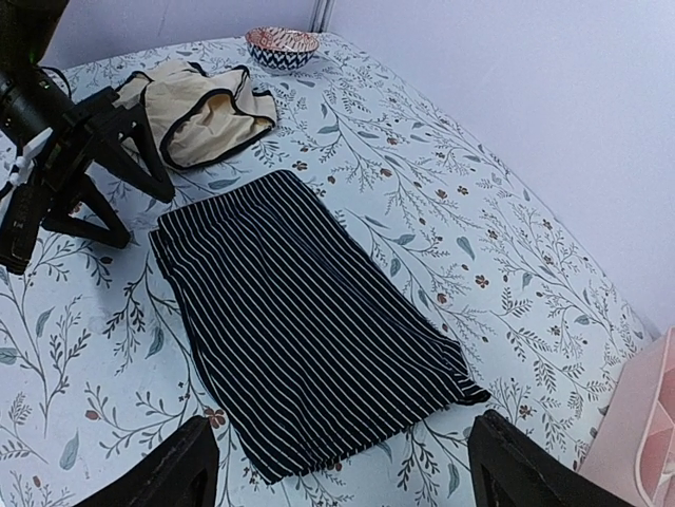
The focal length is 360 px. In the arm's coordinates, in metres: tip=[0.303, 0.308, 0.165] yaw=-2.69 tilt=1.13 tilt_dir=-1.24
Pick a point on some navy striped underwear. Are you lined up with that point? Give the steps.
Navy striped underwear: at (322, 363)
Spot straight below the gripper: (291, 467)
Gap right in the image ≈ 0.021 m
Gap up in the image ≈ 0.079 m
Image right, in the arm's axes = (cos(yaw), sin(yaw)) = (cos(-2.69), sin(-2.69)) = (-0.900, -0.436)
Image up, in the arm's axes = (-sin(yaw), cos(yaw)) = (0.436, -0.900)
Move = gap right × image right + gap up × image up = 0.021 × (-0.900, -0.436) + 0.079 × (0.436, -0.900) = (0.016, -0.080) m
New position = tip + move = (0.303, 0.308) + (0.016, -0.080) = (0.319, 0.228) m
Length of the move = √(0.016² + (-0.080)²) = 0.082 m
Lined up (within 0.02 m)? 0.082 ≥ 0.02, so no
